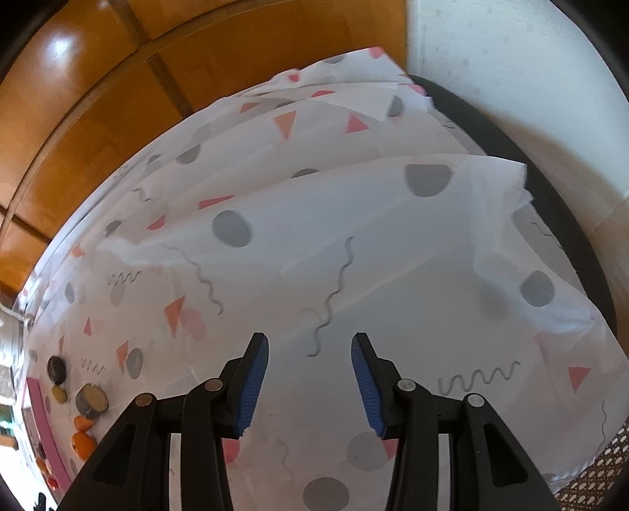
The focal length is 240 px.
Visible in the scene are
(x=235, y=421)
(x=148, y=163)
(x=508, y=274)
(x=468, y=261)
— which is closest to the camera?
(x=235, y=421)

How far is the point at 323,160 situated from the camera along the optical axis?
204 mm

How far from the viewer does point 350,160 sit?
0.655 ft

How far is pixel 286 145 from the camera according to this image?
21.2 cm

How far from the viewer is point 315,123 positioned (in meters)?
0.21

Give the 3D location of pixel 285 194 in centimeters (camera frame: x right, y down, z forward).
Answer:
(-1.5, -5.0, 14.6)

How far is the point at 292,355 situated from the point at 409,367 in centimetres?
7.6

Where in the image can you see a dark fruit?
[57, 368]

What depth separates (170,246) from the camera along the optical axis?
0.600 feet

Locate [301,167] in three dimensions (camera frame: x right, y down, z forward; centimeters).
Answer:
(-0.8, -9.7, 20.5)

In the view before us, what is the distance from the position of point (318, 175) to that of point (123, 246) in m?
0.21

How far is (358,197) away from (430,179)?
46 mm

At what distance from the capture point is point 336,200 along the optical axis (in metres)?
0.14

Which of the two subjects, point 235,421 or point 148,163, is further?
point 148,163

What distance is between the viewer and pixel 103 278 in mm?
217

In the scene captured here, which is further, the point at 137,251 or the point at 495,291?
the point at 137,251

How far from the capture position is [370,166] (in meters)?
0.13

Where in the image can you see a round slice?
(91, 400)

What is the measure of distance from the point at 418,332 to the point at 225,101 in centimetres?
34.4
